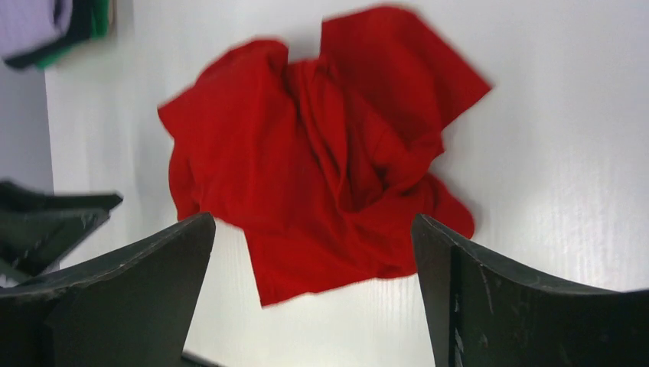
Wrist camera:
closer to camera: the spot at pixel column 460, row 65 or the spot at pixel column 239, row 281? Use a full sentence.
Between the spot at pixel column 239, row 281 and the spot at pixel column 460, row 65, the nearer to the camera turns out to be the spot at pixel column 460, row 65.
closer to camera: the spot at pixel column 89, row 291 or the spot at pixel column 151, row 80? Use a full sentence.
Between the spot at pixel column 151, row 80 and the spot at pixel column 89, row 291, the nearer to the camera turns out to be the spot at pixel column 89, row 291.
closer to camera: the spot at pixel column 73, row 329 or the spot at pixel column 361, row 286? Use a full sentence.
Between the spot at pixel column 361, row 286 and the spot at pixel column 73, row 329, the nearer to the camera turns out to be the spot at pixel column 73, row 329.
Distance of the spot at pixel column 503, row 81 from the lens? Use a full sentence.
The camera sees the spot at pixel column 503, row 81 at a depth of 22.7 cm.
